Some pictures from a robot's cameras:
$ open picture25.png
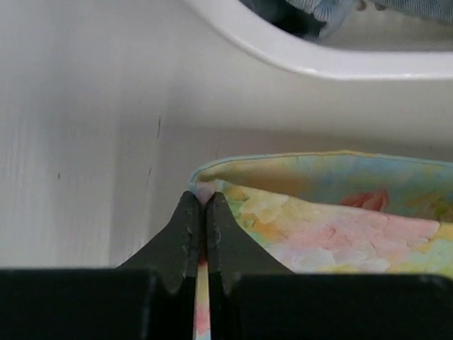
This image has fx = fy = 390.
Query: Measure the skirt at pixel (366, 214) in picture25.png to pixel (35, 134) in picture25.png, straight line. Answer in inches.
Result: 6.1
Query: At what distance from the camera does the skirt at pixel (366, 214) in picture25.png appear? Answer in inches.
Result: 6.4
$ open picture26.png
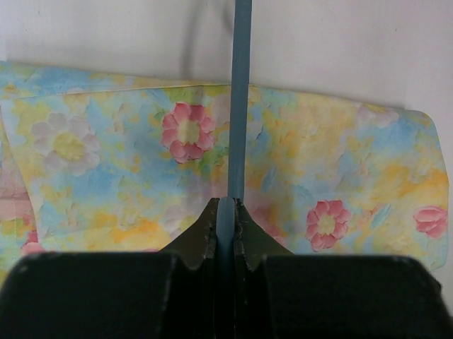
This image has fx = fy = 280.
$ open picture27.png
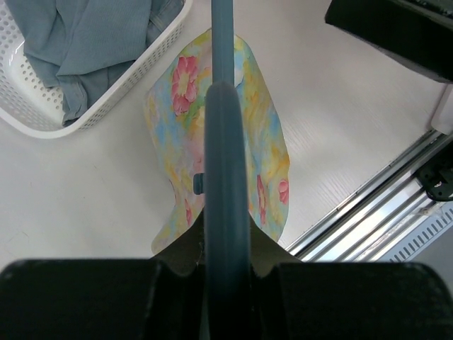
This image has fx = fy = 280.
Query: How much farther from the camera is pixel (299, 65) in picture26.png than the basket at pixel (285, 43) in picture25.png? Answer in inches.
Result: 5.3
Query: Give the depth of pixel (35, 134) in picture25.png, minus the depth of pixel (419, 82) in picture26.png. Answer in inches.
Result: -3.8
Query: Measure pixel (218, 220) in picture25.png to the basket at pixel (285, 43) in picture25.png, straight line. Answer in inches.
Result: 2.3
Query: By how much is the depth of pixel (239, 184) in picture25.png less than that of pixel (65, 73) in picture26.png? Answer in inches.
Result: 1.7
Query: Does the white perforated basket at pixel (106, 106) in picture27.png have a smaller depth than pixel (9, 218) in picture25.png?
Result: no
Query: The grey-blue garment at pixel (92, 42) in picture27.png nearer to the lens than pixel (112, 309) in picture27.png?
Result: no
